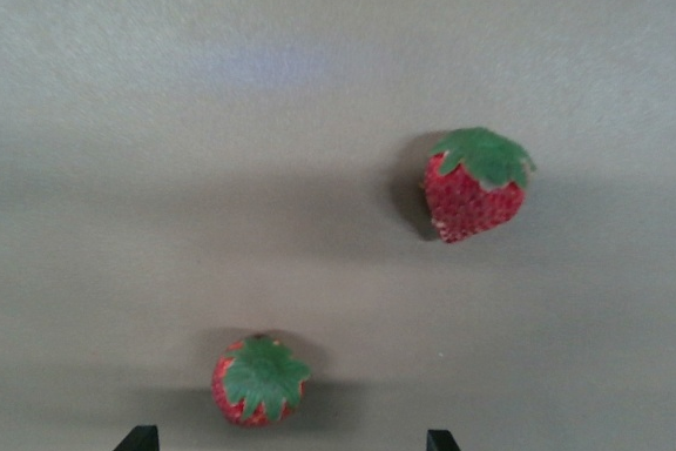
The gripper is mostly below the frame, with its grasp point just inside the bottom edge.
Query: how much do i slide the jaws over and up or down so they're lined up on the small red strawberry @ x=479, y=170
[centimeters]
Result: Jog 5.3 centimeters to the right and 9.2 centimeters up.
